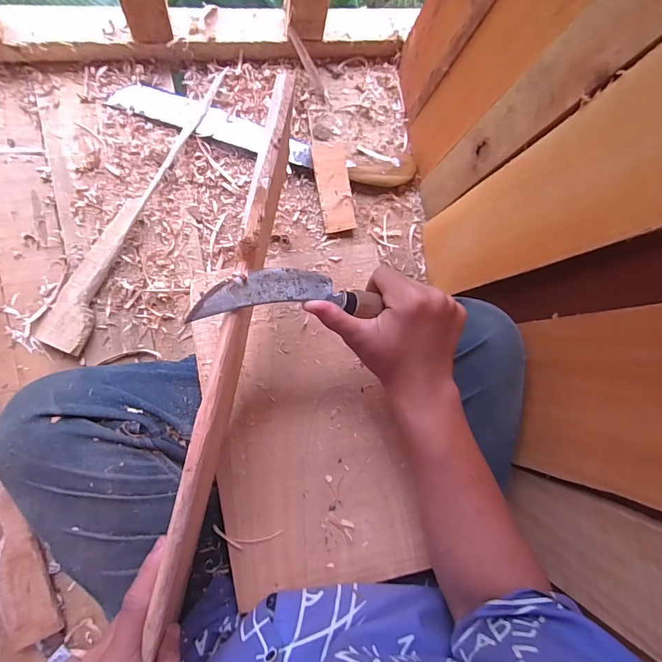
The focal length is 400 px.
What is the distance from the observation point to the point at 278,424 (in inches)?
15.33

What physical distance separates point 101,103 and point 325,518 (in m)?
0.608

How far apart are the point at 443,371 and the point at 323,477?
0.511 feet

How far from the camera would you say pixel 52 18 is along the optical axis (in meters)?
0.535

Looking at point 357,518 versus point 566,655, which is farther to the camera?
point 357,518

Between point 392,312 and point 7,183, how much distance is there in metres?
0.561

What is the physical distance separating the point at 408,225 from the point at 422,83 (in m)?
0.186

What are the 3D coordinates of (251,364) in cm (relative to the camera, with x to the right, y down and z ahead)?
(-7.9, 3.5, 39.8)

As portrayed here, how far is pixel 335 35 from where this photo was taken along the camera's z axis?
0.610 metres

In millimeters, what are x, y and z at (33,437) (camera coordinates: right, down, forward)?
(-239, 87, 314)

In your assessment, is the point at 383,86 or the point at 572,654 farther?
the point at 383,86

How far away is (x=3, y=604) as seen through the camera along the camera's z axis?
1.552 ft

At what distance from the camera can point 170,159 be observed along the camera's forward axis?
576 mm

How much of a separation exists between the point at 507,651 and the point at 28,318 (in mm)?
635

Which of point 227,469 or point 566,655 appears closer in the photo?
point 566,655

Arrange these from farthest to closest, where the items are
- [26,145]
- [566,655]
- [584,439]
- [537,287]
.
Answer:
[26,145]
[537,287]
[584,439]
[566,655]

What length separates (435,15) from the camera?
0.535 m

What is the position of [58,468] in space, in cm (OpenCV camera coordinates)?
(-22.1, 11.3, 31.6)

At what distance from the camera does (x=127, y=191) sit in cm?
56.9

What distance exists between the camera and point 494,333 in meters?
0.416

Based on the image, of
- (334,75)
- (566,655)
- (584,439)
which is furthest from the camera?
(334,75)

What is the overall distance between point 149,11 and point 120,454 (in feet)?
1.716

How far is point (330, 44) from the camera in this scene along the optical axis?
614 millimetres
